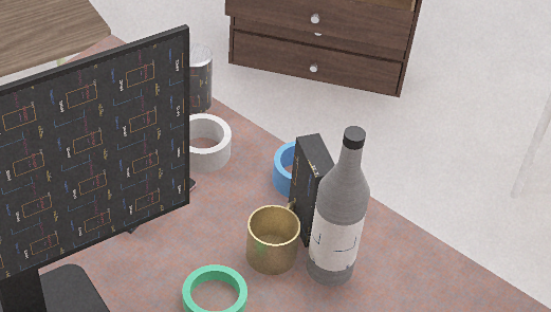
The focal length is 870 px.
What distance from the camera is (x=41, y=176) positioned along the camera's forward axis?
1.078m

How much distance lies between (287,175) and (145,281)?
0.980ft

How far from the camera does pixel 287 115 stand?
2850 millimetres

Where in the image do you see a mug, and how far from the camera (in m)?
[273, 232], 1.431 m

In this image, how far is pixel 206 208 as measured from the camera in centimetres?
147.1

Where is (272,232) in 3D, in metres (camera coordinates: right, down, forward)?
(-0.005, 0.125, 1.431)

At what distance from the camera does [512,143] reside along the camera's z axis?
9.299ft

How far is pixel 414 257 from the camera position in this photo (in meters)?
1.429

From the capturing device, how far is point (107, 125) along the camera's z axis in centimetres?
108.6

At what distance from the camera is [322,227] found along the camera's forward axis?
129.1 centimetres

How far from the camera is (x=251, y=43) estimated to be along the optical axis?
2917 mm

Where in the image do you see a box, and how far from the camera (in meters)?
(308, 179), 1.343 meters

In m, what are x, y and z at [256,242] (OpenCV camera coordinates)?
(-0.029, 0.133, 1.341)
